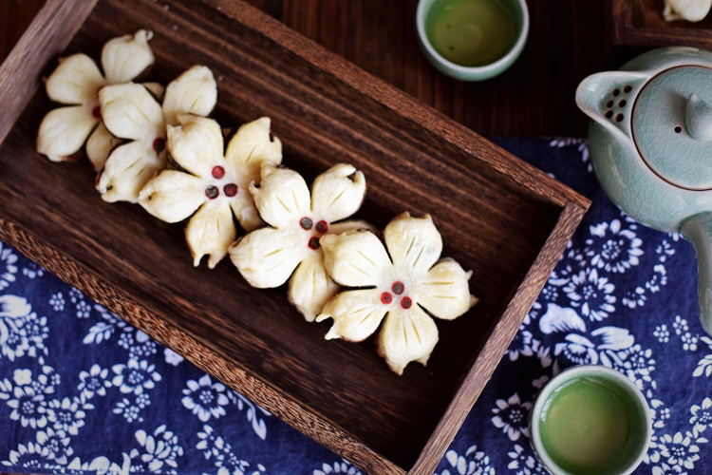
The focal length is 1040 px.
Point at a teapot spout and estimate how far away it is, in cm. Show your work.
Pixel: (610, 99)
Endpoints: (591, 118), (638, 71)
Size in pixels = sqrt((638 - 591)**2 + (118 - 71)**2) = 66 px
Actual size ~ 2.8 cm
Depth = focal length * actual size / size in pixels = 1040 * 2.8 / 66 = 44.1 cm
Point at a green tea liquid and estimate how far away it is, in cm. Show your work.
Pixel: (586, 427)
Endpoints: (574, 381), (598, 471)
Size in pixels = sqrt((598 - 574)**2 + (471 - 381)**2) = 93 px
Actual size ~ 4.4 cm
Depth = focal length * actual size / size in pixels = 1040 * 4.4 / 93 = 49.2 cm
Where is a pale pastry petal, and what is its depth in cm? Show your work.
Pixel: (266, 256)
Endpoints: (231, 259), (303, 254)
Size in pixels = sqrt((303 - 231)**2 + (259 - 254)**2) = 72 px
Actual size ~ 3.2 cm
Depth = focal length * actual size / size in pixels = 1040 * 3.2 / 72 = 46.2 cm
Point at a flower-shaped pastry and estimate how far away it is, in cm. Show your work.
Pixel: (394, 289)
Endpoints: (326, 236), (438, 336)
Size in pixels = sqrt((438 - 326)**2 + (336 - 236)**2) = 150 px
Actual size ~ 6.6 cm
Depth = focal length * actual size / size in pixels = 1040 * 6.6 / 150 = 45.8 cm
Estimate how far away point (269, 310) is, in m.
0.48
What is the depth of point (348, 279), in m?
0.45
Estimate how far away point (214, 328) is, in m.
0.47
